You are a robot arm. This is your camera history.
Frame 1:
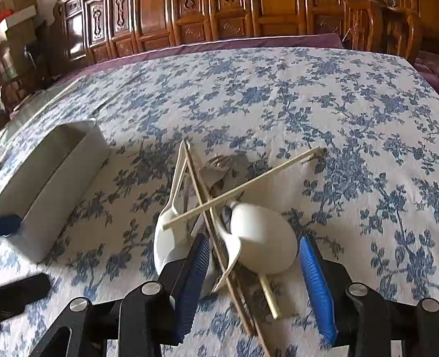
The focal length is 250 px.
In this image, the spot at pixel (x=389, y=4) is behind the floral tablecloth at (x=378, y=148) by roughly 0.522 meters.
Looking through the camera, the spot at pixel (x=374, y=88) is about 0.356 meters away.
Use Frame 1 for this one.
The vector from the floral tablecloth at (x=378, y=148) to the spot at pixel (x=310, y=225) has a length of 0.141 meters.
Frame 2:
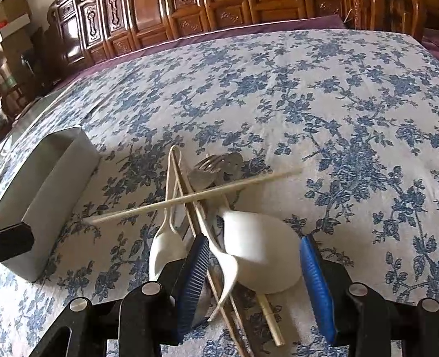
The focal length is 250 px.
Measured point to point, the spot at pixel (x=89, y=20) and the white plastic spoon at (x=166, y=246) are 1.770 meters apart.
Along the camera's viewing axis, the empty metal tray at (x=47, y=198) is 0.239 meters out.
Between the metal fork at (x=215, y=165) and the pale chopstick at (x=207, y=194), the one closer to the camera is the pale chopstick.
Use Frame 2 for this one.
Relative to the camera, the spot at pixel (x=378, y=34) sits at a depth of 0.421 meters.
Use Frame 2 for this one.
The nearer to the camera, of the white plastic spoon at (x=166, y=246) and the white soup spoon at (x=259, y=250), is the white soup spoon.
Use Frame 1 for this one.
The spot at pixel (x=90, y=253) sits 0.229 meters from the camera.
